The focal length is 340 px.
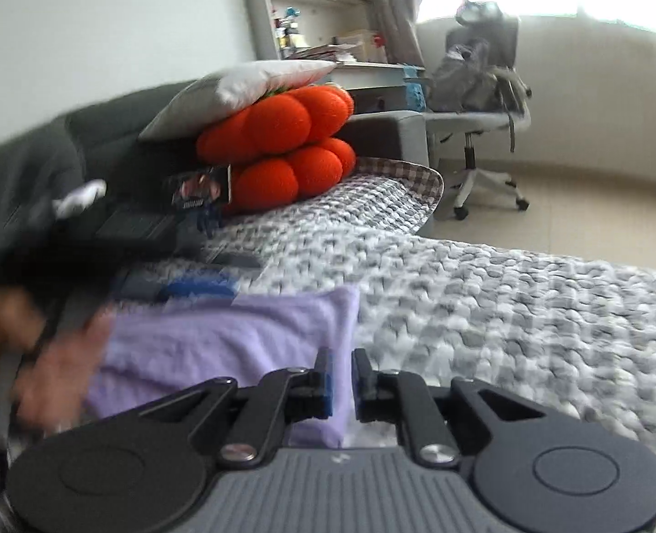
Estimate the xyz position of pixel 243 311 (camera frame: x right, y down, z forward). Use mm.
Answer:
(-81, 43, 318)

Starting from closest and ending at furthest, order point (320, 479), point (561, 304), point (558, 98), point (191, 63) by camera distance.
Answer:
point (320, 479)
point (561, 304)
point (191, 63)
point (558, 98)

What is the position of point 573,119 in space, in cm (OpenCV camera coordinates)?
(150.6, -91.9, 155.1)

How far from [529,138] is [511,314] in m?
2.103

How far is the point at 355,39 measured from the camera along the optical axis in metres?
1.704

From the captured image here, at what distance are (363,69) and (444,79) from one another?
1.275 ft

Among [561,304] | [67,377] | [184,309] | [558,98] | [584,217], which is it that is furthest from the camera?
[558,98]

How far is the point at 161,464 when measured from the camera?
50 mm

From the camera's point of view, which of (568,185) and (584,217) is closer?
(584,217)

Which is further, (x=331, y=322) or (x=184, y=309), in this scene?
(x=184, y=309)

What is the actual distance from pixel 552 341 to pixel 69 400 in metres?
0.331

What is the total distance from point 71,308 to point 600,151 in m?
2.415

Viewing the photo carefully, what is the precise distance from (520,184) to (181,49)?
190.4cm

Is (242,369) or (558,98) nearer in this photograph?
(242,369)

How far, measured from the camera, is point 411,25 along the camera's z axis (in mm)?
1706

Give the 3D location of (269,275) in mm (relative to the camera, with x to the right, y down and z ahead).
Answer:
(-68, 11, 389)

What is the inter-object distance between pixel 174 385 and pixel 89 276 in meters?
0.115

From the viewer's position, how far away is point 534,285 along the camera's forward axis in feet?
0.900

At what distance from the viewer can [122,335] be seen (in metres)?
0.327

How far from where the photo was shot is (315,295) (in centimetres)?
32.5

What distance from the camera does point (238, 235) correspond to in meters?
0.580

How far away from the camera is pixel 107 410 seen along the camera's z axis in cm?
21.5

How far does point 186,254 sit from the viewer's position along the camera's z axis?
0.601 feet
